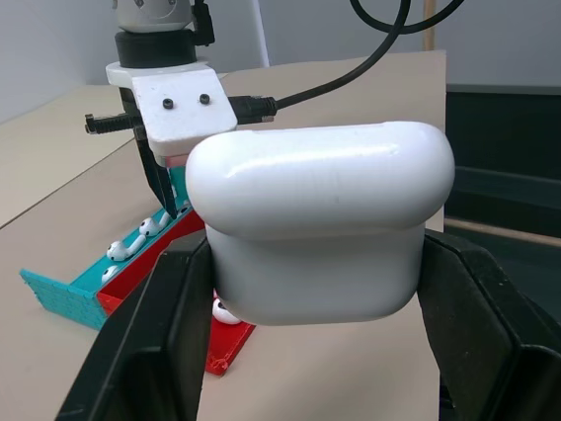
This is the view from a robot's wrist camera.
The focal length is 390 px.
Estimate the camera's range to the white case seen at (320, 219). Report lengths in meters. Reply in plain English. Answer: The z-distance from the camera to the white case seen at (320, 219) is 0.074 m.
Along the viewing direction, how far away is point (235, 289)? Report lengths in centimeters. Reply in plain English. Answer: The z-distance from the camera to point (235, 289) is 8.8 cm.
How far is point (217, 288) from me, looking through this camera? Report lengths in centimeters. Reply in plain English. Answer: The distance from the camera to point (217, 288) is 9.2 cm.
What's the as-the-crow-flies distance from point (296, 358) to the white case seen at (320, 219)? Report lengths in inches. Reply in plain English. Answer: The vector from point (296, 358) to the white case seen at (320, 219) has a length of 5.1 in.
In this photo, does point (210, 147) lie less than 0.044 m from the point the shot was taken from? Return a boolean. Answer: False
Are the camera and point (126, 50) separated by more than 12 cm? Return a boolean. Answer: True
